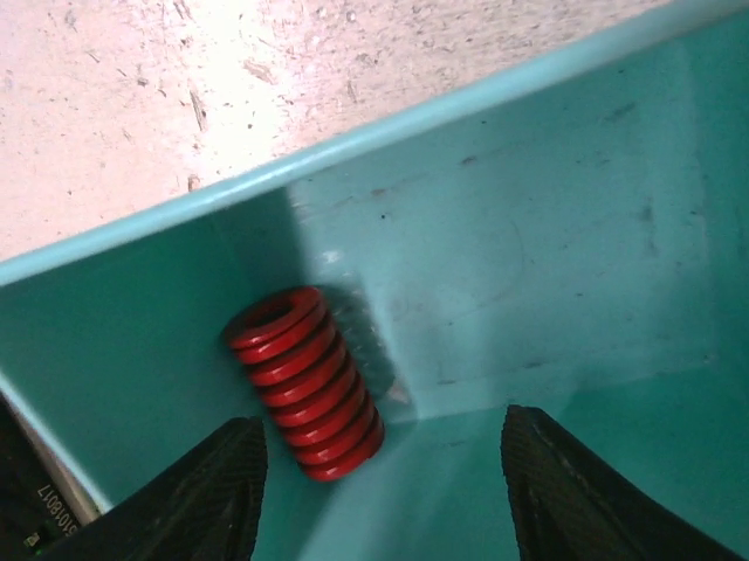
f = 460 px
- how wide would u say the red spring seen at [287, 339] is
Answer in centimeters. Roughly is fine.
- 3 cm
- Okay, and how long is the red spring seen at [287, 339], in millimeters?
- 58 mm
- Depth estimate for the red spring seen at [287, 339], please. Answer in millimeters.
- 126 mm
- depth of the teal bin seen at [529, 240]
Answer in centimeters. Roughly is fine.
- 12 cm
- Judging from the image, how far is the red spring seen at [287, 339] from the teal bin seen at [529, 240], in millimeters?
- 71 mm
